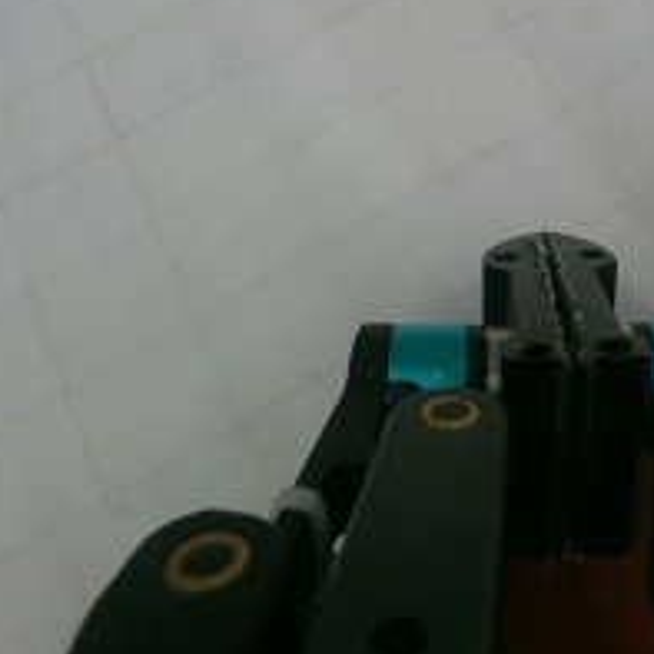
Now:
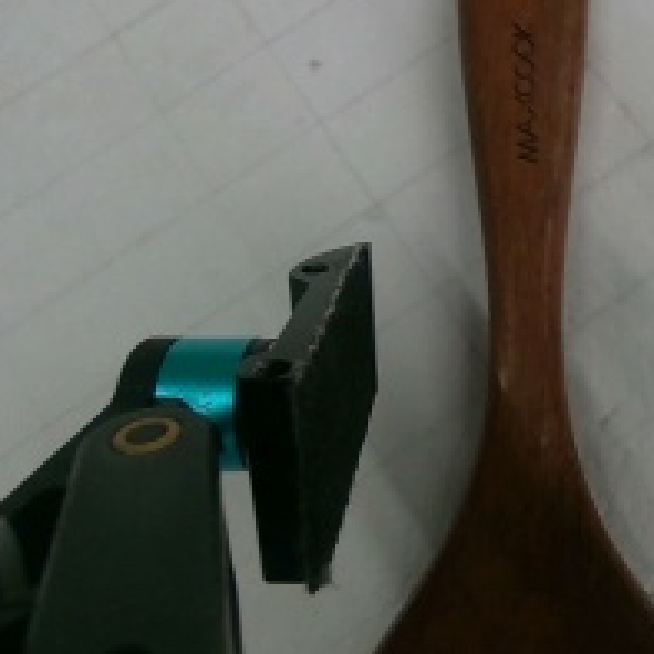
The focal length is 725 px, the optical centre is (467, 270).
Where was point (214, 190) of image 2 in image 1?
[567, 106]
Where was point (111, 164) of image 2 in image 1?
[453, 76]
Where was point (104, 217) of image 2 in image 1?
[445, 128]
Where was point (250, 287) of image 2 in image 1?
[611, 207]
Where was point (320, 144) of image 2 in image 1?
out of view
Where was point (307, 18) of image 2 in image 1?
out of view
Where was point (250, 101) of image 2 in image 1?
[605, 20]
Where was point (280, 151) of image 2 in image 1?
[640, 69]
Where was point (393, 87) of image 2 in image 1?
out of view
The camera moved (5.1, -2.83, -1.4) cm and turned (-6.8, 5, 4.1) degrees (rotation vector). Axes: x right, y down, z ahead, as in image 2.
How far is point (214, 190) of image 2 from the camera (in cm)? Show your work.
Same point in image 1: (567, 106)
Lens distortion: small
Without the rotation = (567, 106) rotated by (6.8, -5, -4.1) degrees = (490, 10)
Shift in x = 490 - 214 = 276 px
Pixels from centre = 490 - 467 = 23 px
Depth = (focal length * move right - pixels from centre * move ahead) / shift = (725 * 5.1 - 23 * (-1.4)) / 276 = (3697.5 - (-32.2)) / 276 = 3729.7 / 276 = 13.5 cm
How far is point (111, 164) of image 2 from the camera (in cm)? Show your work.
Same point in image 1: (453, 76)
Lens distortion: small
Without the rotation = (453, 76) rotated by (6.8, -5, -4.1) degrees = (370, -17)
Shift in x = 370 - 111 = 259 px
Pixels from centre = 370 - 467 = -97 px
Depth = (focal length * move right - pixels from centre * move ahead) / shift = (725 * 5.1 - (-97) * (-1.4)) / 259 = (3697.5 - 135.8) / 259 = 3561.7 / 259 = 13.8 cm
